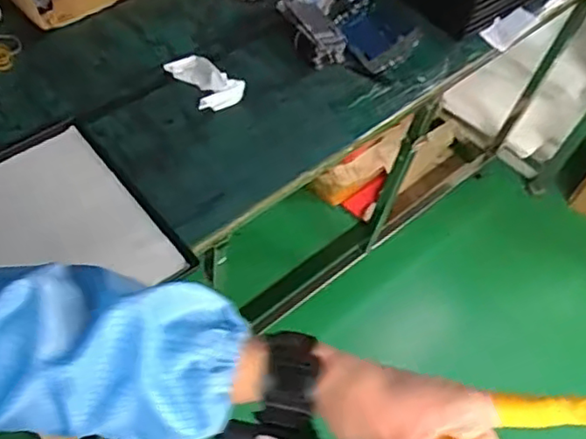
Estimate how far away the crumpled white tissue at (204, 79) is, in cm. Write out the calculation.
Endpoints: (166, 63), (235, 105)
Real size ≈ 14.5 cm
Size in the image = √((235 − 166)² + (105 − 63)²) = 81 px
Focal length ≈ 600 px
Depth = focal length × real size / size in the image = 600 × 14.5 / 81 = 107.4 cm
